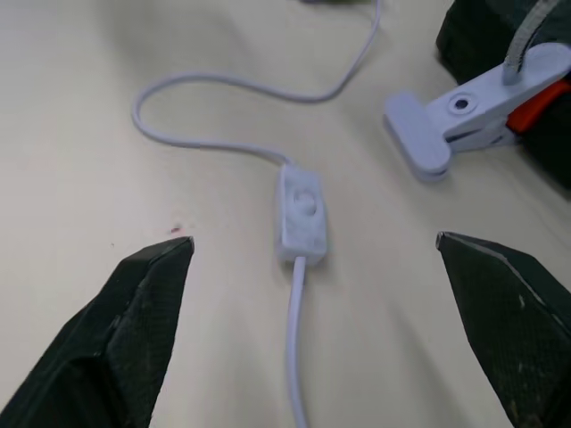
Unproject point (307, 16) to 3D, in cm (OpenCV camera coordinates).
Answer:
(2.5, -18.9, 33.4)

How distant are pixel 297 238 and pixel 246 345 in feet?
0.192

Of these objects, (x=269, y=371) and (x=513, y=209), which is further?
(x=513, y=209)

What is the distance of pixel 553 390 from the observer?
0.061m

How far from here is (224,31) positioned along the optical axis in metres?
0.302

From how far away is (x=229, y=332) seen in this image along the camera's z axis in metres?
0.169

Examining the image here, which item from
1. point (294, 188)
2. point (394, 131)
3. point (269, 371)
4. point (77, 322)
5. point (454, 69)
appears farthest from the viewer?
point (454, 69)

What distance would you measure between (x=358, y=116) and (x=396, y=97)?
0.031m

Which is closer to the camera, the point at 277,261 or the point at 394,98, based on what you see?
the point at 277,261

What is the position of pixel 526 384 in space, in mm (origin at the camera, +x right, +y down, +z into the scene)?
(46, 32, 65)

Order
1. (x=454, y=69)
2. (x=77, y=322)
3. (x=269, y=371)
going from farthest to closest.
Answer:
1. (x=454, y=69)
2. (x=269, y=371)
3. (x=77, y=322)

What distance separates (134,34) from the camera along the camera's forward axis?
281mm

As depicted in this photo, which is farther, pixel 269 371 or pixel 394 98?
pixel 394 98

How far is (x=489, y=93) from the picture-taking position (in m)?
0.225

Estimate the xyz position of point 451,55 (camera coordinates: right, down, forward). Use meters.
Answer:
(0.148, -0.138, 0.303)

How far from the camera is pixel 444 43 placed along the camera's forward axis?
1.001 ft

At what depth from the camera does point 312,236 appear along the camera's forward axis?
18.9 centimetres

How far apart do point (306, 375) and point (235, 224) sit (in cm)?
8.9

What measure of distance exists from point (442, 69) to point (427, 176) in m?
0.140

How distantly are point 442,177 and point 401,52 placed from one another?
0.487 feet

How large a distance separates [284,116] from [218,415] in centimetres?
19.3

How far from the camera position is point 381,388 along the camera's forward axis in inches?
6.49

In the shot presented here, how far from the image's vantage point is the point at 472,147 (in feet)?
0.838
